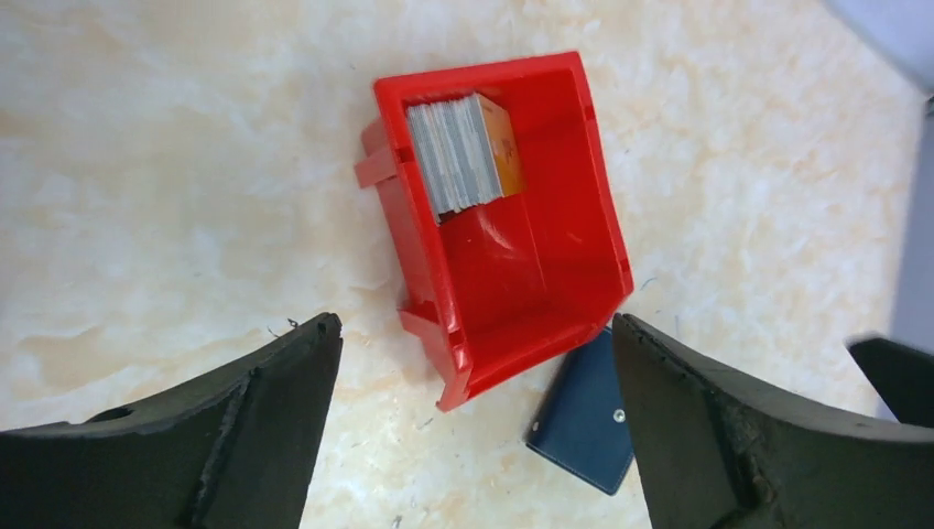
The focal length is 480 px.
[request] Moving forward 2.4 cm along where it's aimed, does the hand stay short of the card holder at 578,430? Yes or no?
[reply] Yes
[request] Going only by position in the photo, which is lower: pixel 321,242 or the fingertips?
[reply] The fingertips
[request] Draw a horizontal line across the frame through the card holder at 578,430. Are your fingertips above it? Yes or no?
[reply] Yes
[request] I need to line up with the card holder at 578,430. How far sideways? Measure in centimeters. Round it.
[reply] 7 cm right
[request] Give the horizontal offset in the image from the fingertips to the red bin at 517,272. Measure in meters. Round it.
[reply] 0.03 m right
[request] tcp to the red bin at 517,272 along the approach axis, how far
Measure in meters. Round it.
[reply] 0.13 m
